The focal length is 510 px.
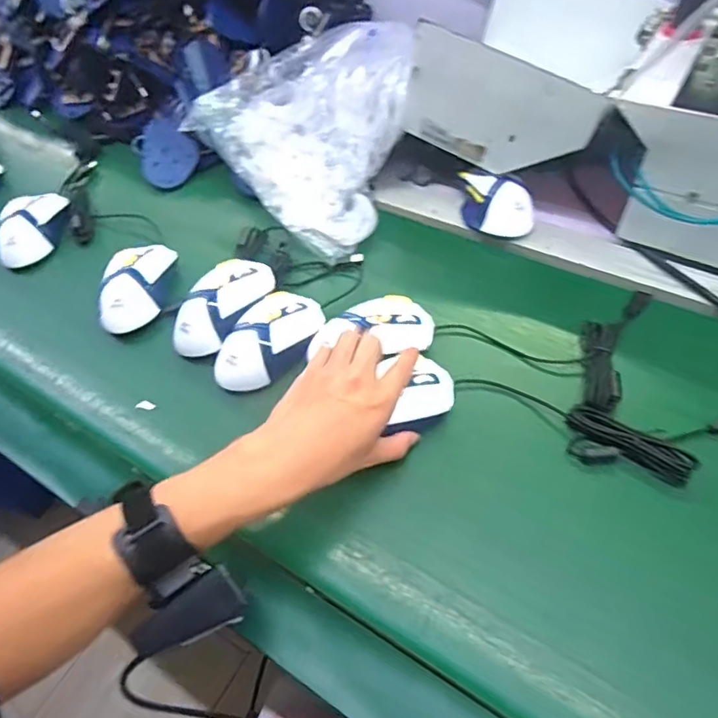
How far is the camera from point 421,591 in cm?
37.5

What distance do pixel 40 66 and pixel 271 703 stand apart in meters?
1.06

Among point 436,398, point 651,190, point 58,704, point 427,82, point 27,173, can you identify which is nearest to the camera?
point 436,398

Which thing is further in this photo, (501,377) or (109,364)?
(109,364)

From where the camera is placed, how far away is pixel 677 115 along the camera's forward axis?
456 millimetres

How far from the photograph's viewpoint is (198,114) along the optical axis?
2.060ft

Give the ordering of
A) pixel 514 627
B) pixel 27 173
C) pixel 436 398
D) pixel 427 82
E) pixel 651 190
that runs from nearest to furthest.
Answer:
1. pixel 514 627
2. pixel 436 398
3. pixel 651 190
4. pixel 427 82
5. pixel 27 173

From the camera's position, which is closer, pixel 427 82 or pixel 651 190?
pixel 651 190

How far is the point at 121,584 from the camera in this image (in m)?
0.31

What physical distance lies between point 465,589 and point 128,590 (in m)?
0.23

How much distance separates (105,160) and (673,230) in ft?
2.54

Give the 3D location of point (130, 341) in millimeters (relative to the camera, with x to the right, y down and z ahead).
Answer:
(-246, -18, 554)

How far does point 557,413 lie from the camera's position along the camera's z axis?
0.45 m

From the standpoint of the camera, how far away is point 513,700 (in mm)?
337

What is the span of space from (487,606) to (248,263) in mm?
392

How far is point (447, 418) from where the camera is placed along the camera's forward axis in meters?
0.45

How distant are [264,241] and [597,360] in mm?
385

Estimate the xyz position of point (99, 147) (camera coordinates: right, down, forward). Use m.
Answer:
(-0.402, -0.328, 0.798)

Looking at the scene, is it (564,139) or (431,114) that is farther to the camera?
(431,114)

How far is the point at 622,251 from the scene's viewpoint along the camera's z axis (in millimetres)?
561

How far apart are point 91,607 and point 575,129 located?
56.5cm

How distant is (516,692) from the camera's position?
33.9 centimetres

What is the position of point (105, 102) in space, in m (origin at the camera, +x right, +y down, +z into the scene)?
(-0.404, -0.408, 0.818)
